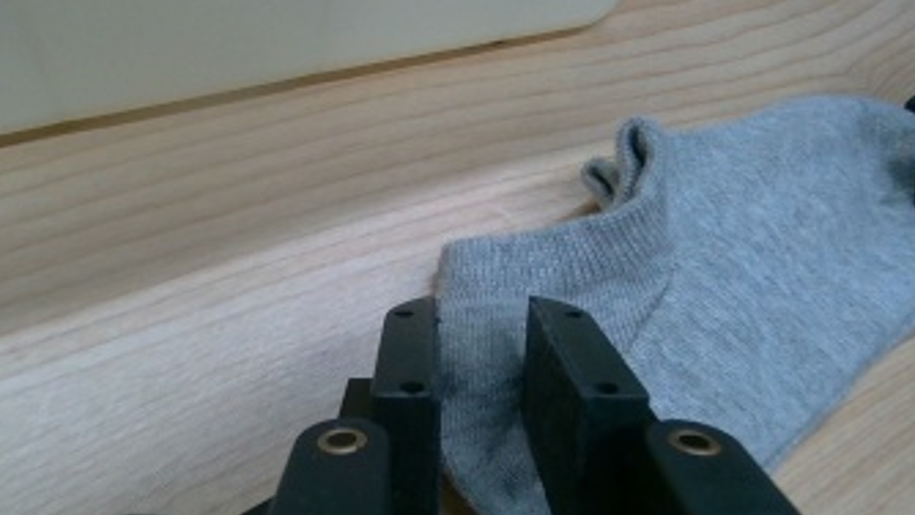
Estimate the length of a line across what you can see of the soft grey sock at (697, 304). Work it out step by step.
Physical span ~ 8.0 cm
Edges: (599, 160), (794, 445)
Apparent span = sqrt((794 - 599)**2 + (445 - 160)**2) = 345 px
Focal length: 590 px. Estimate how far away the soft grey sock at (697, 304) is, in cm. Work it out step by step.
Depth = focal length * physical span / apparent span = 590 * 8.0 / 345 = 13.7 cm
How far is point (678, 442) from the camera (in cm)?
6.7
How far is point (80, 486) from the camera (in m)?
0.10
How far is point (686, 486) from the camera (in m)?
0.06
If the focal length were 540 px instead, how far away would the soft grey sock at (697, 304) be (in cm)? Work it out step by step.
Depth = focal length * physical span / apparent span = 540 * 8.0 / 345 = 12.5 cm
